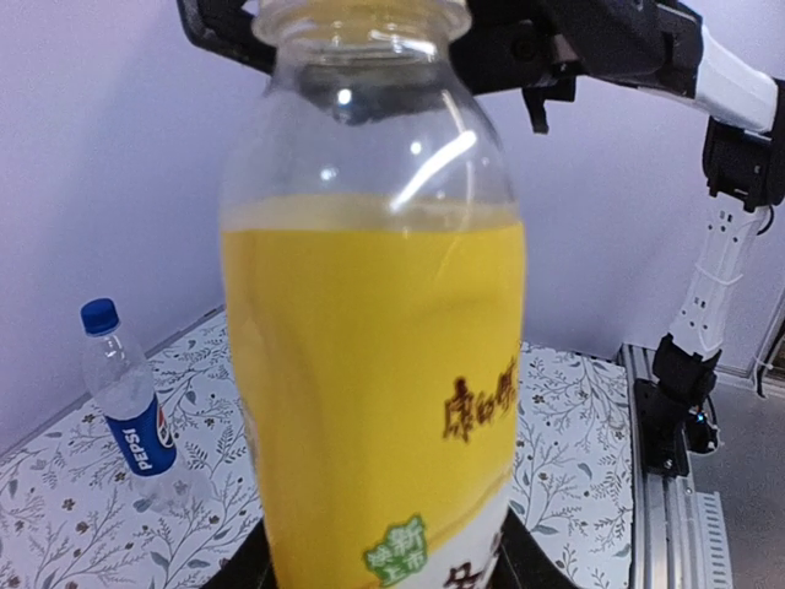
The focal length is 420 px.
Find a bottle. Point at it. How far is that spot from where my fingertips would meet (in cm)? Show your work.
Where the fingertips would meet: pixel (389, 501), depth ≈ 9.4 cm
Bottle: pixel (372, 227), depth ≈ 4.0 cm
Ahead = object depth - fingertip depth = 4.0 - 9.4 = -5.4 cm
Right of the fingertips ≈ -0.2 cm
Down from the fingertips ≈ -5.8 cm
Straight-line distance = sqrt(ahead^2 + right^2 + down^2) = sqrt((-5.4)^2 + (-0.2)^2 + (-5.8)^2) = 7.9 cm
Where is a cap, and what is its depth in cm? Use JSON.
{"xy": [99, 313], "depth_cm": 26.7}
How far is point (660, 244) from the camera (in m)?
0.603
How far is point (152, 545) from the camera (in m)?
0.316
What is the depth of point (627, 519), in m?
0.366
